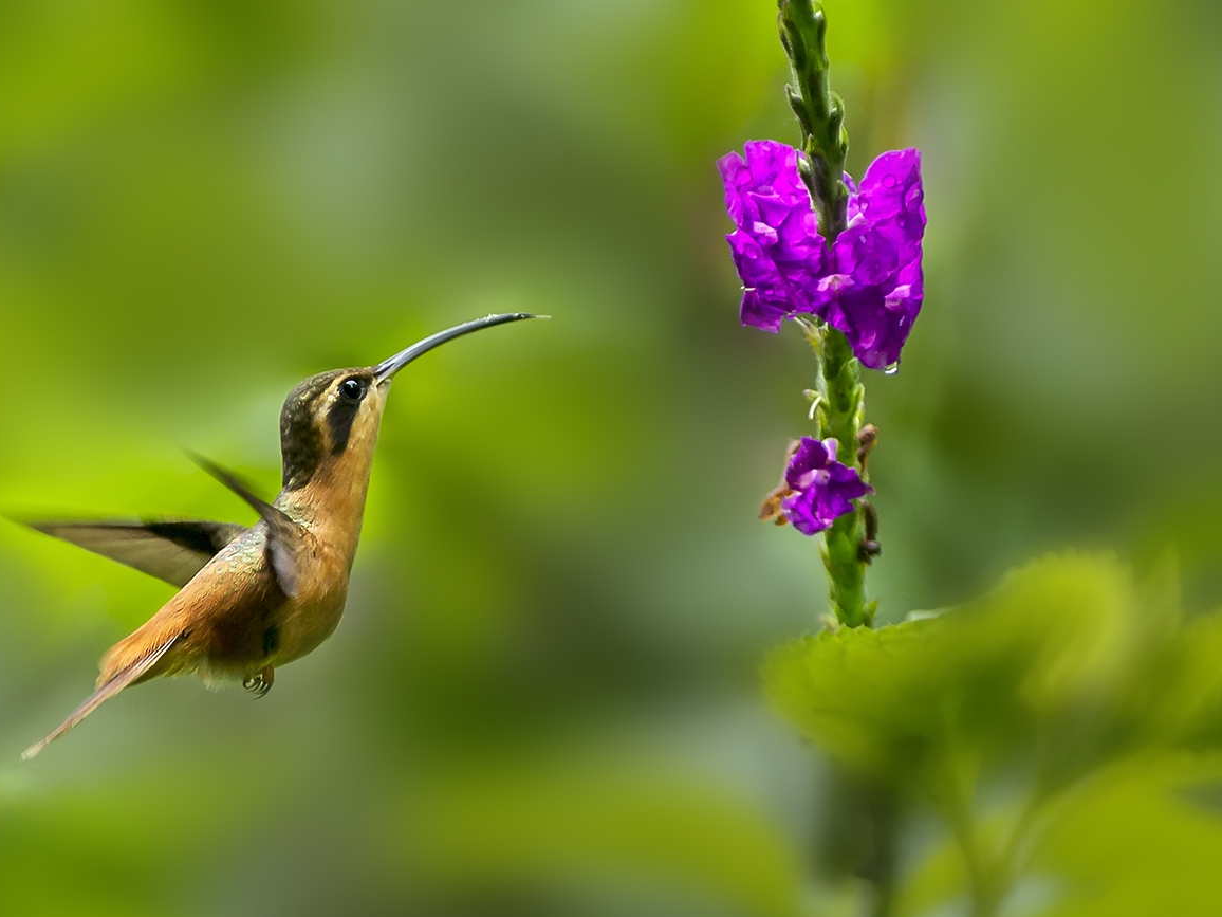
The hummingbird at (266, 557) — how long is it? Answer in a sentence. A ruler laid along the hummingbird at (266, 557) would read about 9.5 cm.
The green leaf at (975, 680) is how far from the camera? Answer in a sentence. The distance between the camera and the green leaf at (975, 680) comes out to 21.8 cm.
